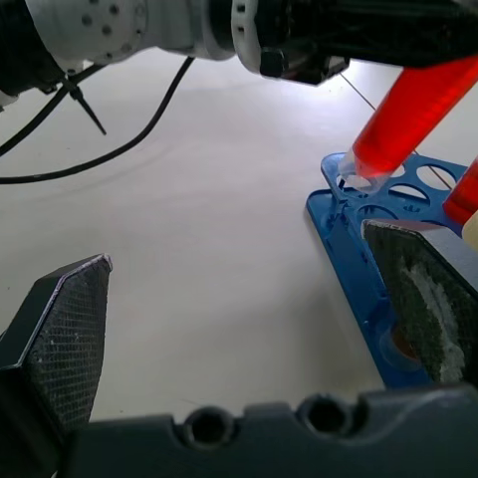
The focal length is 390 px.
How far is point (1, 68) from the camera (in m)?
0.201
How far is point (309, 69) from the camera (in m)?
0.181
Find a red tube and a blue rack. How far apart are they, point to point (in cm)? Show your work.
Red tube: at (424, 94), depth ≈ 17.6 cm
Blue rack: at (339, 209), depth ≈ 28.0 cm
Gap in the image plane ≈ 4.5 cm
Depth gap = 28.0 − 17.6 = 10.4 cm
Distance = √(gap in the image plane² + depth gap²) = √(4.5² + 10.4²) = 11.3 cm
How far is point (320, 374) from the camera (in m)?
0.237
